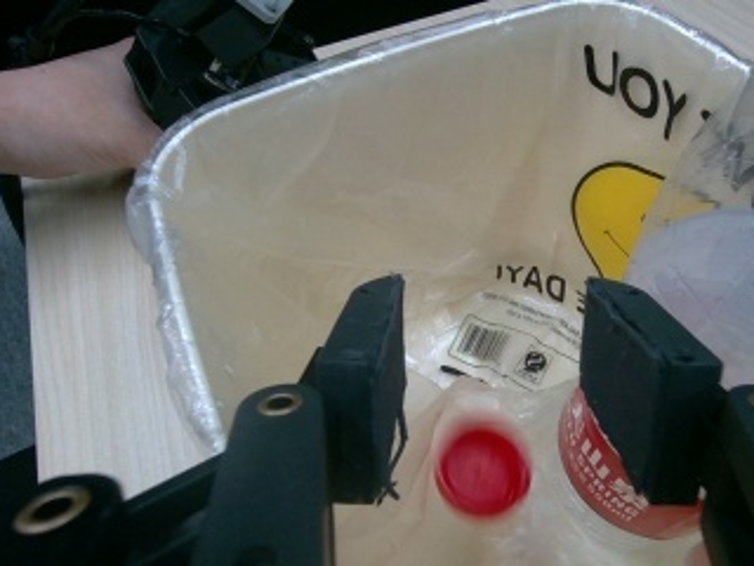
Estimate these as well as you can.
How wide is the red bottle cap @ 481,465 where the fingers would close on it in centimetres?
~3.6 centimeters
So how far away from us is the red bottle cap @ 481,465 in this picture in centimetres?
~21.0 centimeters
